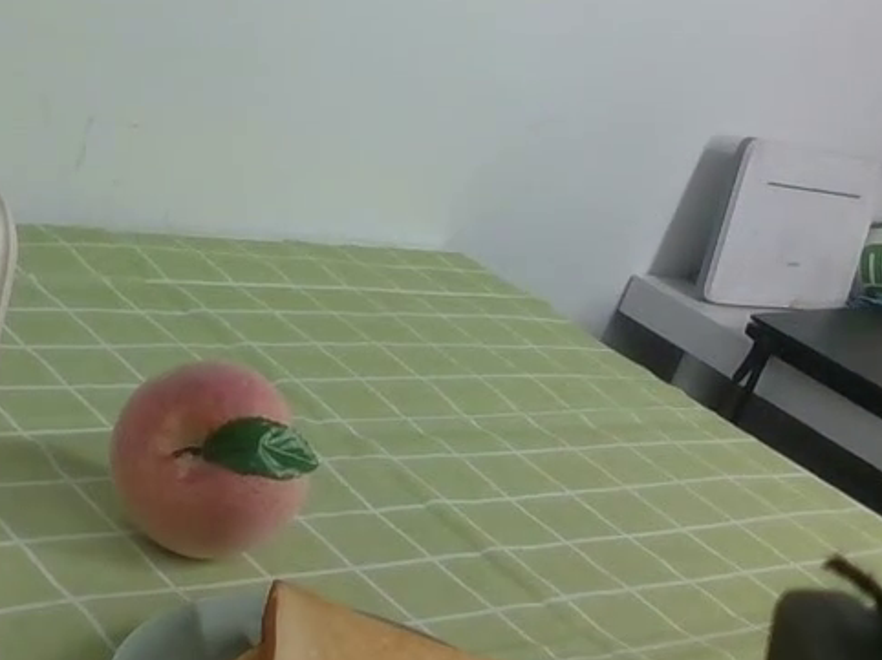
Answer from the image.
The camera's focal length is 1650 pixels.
width of the peach: 0.072 m
Euclidean the plate at (187, 638)–the peach at (211, 456): 0.077 m
